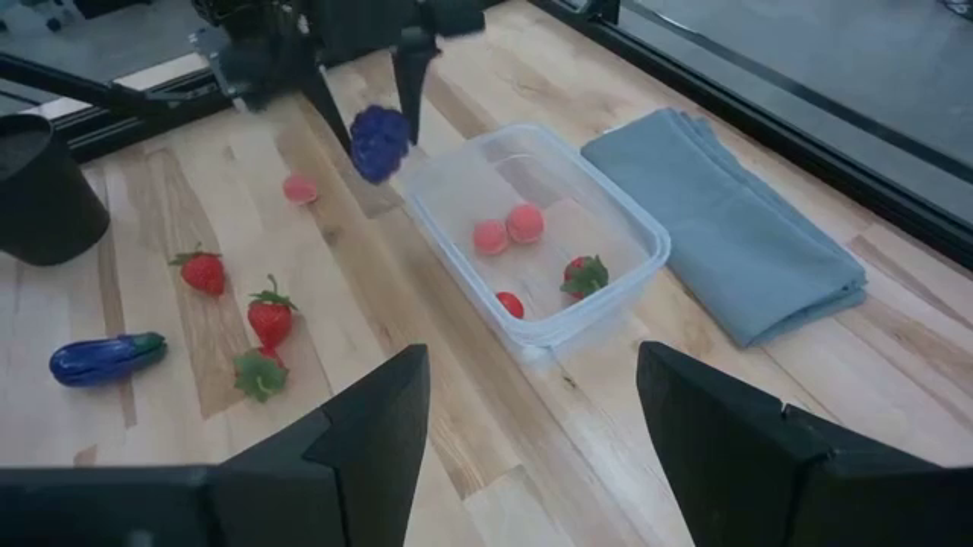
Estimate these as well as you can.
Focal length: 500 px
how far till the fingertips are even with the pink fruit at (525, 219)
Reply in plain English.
Around 30.6 cm forward.
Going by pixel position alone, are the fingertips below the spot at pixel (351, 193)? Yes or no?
Yes.
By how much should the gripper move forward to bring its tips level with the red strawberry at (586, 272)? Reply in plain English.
About 24.6 cm, forward only.
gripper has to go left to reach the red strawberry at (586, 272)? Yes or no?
no
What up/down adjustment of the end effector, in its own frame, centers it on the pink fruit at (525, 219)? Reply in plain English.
Go 4.4 cm down.
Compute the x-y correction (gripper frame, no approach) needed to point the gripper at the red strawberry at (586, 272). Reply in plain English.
Go 6.0 cm right and 6.9 cm down.
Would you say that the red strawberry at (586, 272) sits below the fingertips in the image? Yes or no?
No.
